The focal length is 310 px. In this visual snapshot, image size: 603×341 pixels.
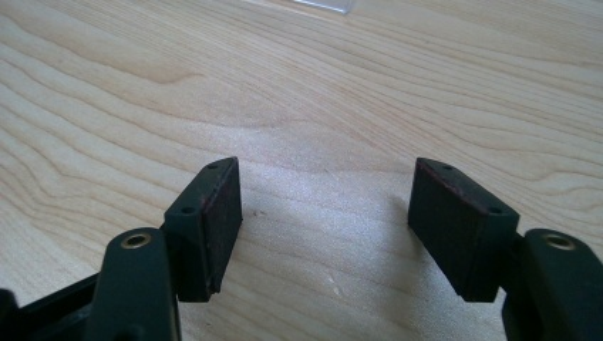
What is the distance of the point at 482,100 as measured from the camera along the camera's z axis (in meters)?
0.136

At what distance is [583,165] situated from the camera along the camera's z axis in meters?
0.120

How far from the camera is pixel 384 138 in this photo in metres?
0.125

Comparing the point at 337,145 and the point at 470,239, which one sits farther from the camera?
the point at 337,145

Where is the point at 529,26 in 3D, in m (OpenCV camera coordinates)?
(0.120, -0.075, 0.160)

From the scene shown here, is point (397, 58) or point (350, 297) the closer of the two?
point (350, 297)

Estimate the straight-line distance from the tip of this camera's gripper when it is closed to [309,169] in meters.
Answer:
0.010

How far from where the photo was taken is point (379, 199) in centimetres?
11.2

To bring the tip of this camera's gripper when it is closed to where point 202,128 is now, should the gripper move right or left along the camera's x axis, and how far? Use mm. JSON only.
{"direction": "left", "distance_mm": 49}

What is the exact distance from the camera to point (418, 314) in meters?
0.094

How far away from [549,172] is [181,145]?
144 millimetres

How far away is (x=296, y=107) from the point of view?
13.3 centimetres

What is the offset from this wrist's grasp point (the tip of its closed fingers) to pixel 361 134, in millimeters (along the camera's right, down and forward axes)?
(16, -21, 14)

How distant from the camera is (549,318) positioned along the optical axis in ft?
0.162

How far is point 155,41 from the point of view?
0.152 m

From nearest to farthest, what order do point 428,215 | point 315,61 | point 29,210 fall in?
1. point 428,215
2. point 29,210
3. point 315,61

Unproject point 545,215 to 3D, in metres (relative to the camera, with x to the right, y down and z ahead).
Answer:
(0.088, 0.016, 0.110)

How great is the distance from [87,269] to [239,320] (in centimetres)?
5.3

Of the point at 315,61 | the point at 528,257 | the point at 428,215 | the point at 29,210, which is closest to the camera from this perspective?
the point at 528,257

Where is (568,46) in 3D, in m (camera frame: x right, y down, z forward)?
(0.133, -0.062, 0.153)

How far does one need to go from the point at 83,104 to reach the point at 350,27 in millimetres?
130

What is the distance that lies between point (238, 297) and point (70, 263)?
5.7 cm

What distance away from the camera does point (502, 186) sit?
11.5 centimetres

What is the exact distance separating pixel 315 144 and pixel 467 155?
6.0 cm

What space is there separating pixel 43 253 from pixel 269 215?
0.076 meters

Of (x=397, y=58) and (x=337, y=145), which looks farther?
(x=397, y=58)

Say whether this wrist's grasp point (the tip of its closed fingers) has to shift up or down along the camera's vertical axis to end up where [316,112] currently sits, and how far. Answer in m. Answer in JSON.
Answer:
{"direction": "up", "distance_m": 0.031}
